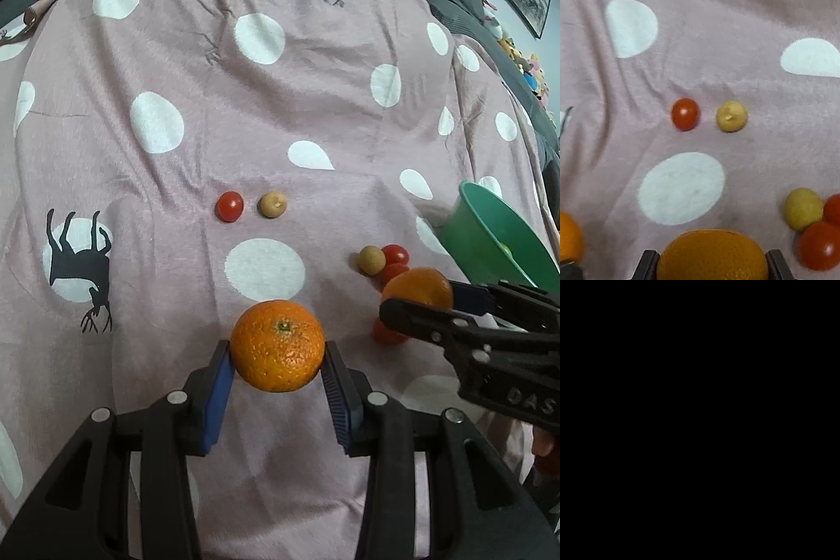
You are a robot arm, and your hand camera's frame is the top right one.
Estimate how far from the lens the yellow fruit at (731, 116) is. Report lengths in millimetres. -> I'd say 239mm.
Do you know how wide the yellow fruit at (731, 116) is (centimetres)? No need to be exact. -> My estimate is 3cm.
